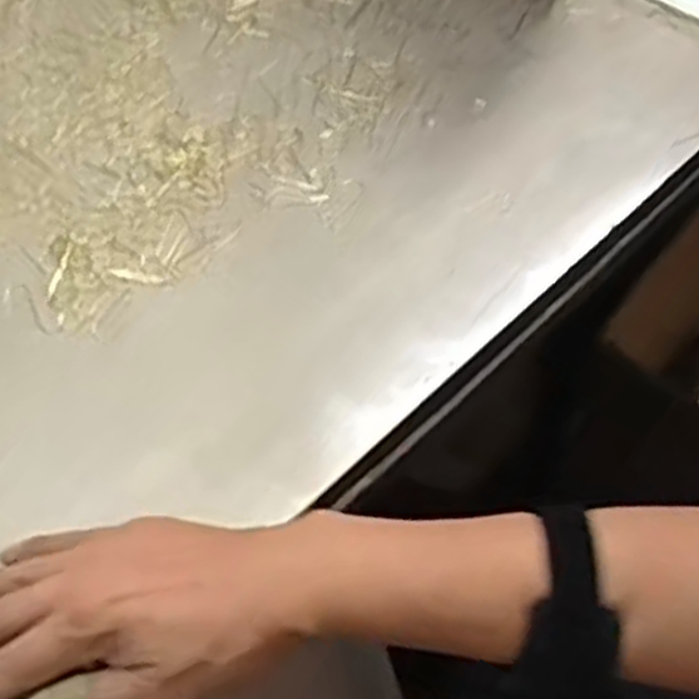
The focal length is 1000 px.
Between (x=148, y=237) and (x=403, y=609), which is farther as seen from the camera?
(x=148, y=237)

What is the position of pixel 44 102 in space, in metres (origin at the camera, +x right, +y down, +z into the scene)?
(-0.188, -0.152, 0.623)

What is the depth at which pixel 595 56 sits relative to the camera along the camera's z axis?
0.656 m

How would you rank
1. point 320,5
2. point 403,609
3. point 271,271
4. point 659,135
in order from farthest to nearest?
point 320,5 > point 659,135 > point 271,271 > point 403,609

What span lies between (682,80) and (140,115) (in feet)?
1.139

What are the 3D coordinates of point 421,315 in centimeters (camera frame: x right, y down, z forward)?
(3.8, -1.8, 52.6)

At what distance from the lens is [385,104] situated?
24.21 inches

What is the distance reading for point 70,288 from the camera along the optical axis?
20.88 inches

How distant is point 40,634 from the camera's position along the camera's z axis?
376 mm

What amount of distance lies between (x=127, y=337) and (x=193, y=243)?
7.1 cm

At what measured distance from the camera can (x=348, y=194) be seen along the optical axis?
0.575 meters

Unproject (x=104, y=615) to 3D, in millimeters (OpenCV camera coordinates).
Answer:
(-90, 99, 368)

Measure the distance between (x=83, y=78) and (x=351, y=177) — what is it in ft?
0.633

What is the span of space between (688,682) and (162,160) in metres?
0.398

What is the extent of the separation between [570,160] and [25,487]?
0.363 meters

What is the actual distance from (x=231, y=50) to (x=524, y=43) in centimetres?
19.2

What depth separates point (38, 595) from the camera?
391 mm

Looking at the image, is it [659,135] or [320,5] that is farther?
[320,5]

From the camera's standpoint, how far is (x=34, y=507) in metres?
0.452

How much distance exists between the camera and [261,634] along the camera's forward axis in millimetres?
370

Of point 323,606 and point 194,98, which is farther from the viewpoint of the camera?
point 194,98

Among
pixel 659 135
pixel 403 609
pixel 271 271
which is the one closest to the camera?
pixel 403 609

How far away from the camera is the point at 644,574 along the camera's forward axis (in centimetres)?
37.7
